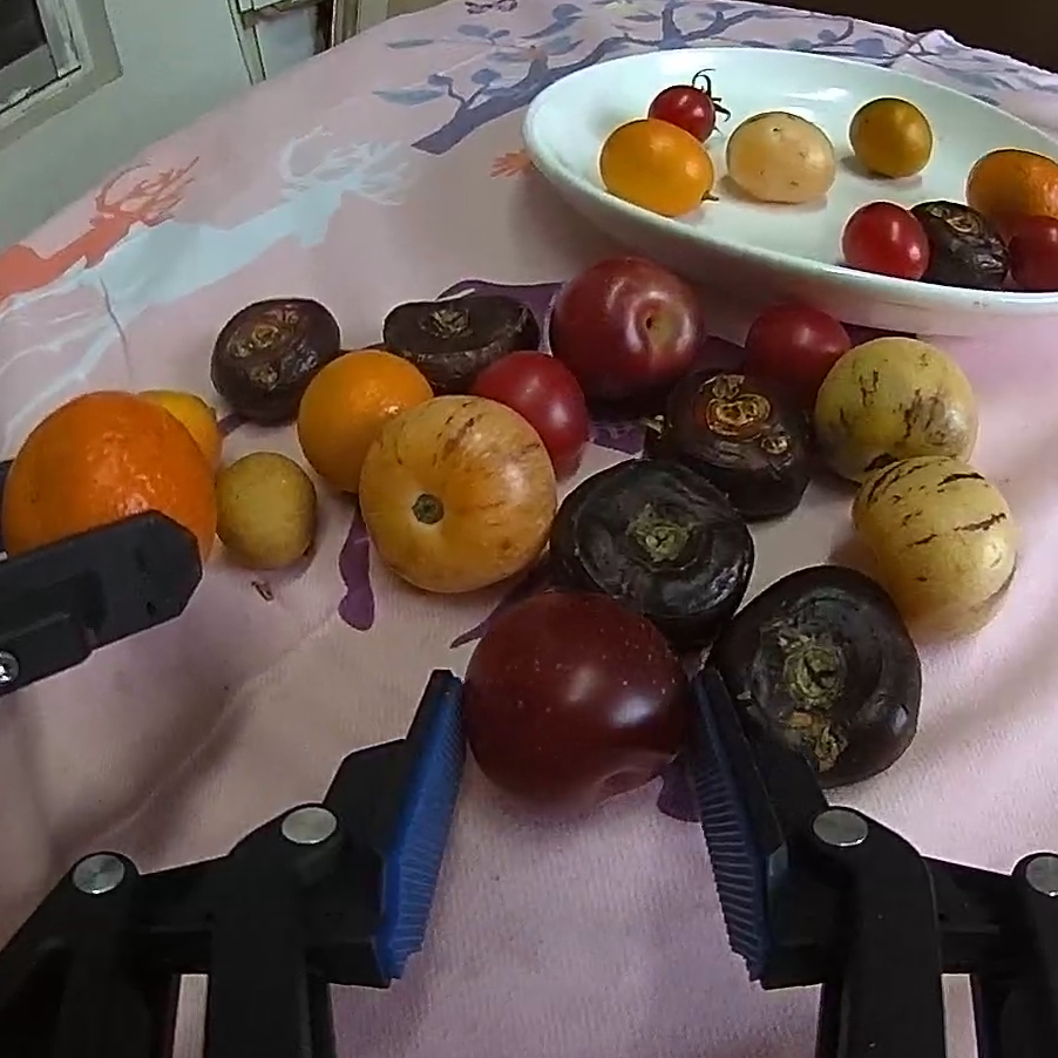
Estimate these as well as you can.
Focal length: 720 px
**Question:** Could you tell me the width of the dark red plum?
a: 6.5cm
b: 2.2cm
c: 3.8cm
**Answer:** c: 3.8cm

